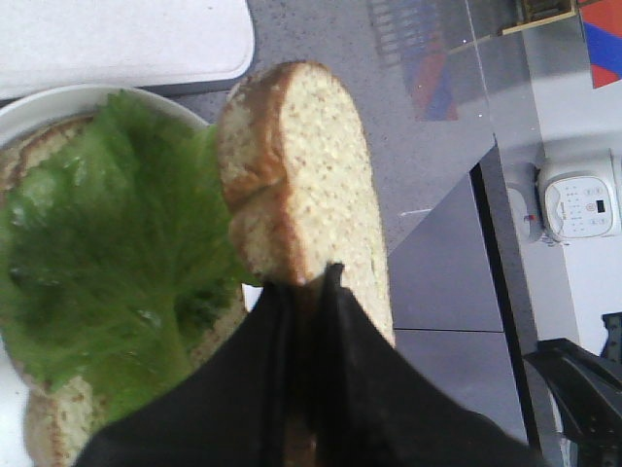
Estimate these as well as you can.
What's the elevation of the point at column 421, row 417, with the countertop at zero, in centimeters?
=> Roughly 17.1 centimetres
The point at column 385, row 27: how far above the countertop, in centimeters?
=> Roughly 0.0 centimetres
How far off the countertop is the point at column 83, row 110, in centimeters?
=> Roughly 1.6 centimetres
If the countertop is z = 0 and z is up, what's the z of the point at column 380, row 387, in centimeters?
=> Roughly 16.3 centimetres
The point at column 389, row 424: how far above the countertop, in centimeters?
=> Roughly 16.9 centimetres
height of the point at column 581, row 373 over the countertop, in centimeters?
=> Roughly 15.8 centimetres
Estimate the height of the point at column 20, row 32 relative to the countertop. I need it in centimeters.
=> Roughly 0.0 centimetres
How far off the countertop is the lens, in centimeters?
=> Roughly 19.8 centimetres
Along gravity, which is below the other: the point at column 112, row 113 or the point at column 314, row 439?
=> The point at column 112, row 113
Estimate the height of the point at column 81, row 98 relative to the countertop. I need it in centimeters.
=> Roughly 2.0 centimetres
